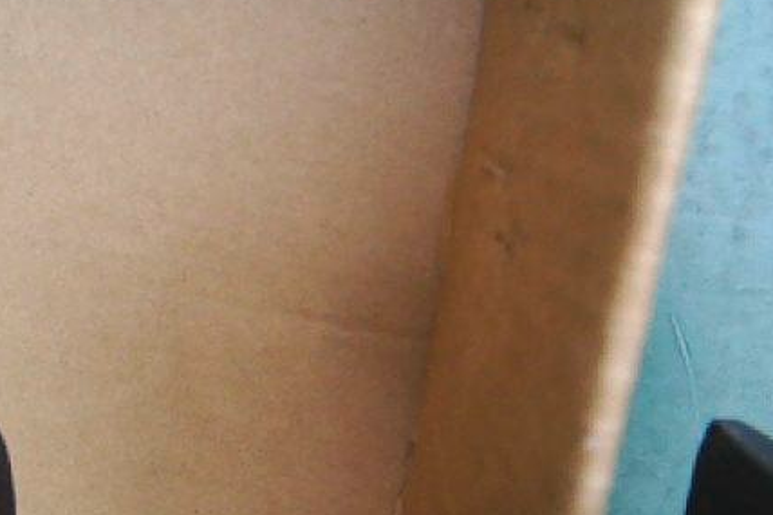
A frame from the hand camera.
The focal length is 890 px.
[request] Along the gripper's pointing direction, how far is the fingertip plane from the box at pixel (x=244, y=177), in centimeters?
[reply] 6.6 cm along the approach axis.
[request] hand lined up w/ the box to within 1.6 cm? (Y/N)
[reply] N.
